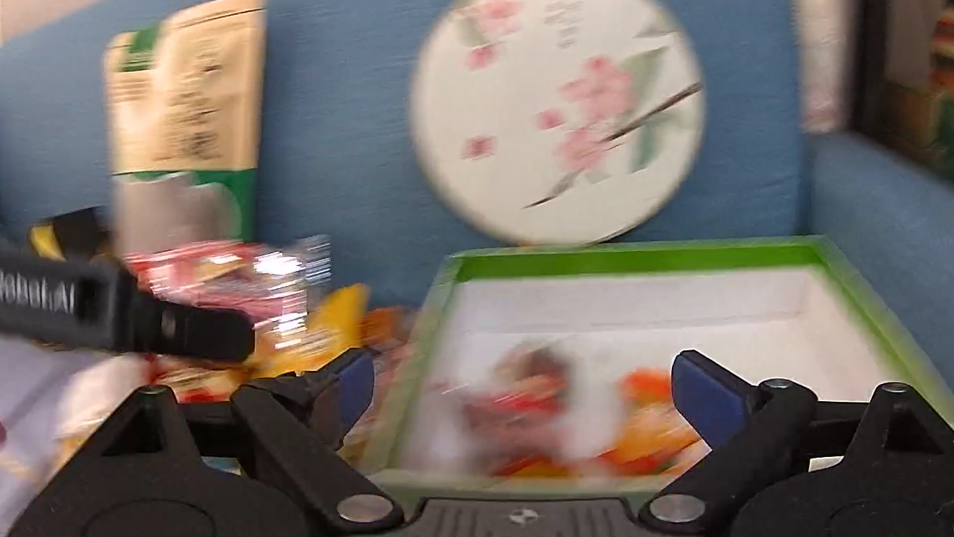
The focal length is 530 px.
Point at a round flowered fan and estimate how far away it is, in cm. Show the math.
Pixel: (559, 99)
Edges: (410, 103), (703, 103)
Apparent size = 703 - 410 = 293 px
Physical size ≈ 20.7 cm
Depth = focal length · physical size / apparent size = 530 · 20.7 / 293 = 37.4 cm
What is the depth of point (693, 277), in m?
0.374
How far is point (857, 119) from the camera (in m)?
0.445
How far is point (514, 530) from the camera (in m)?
0.054
